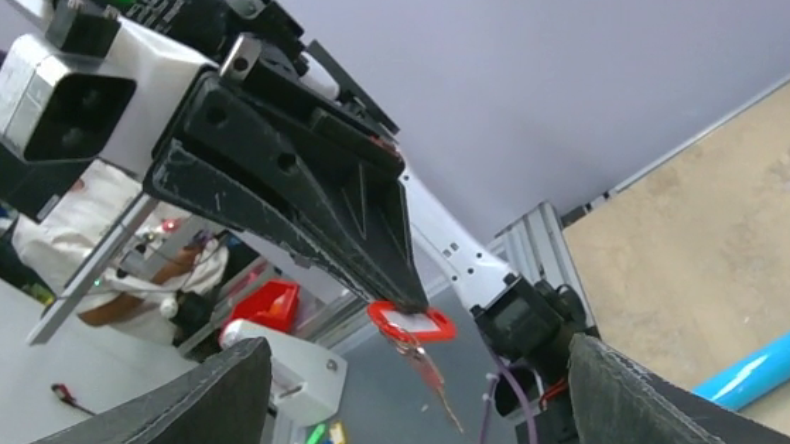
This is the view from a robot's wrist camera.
Q1. How far in front of the tool tip does the tag sit along the gripper's axis, ignoring sideways offset? Roughly is fine.
A1. 7 cm.

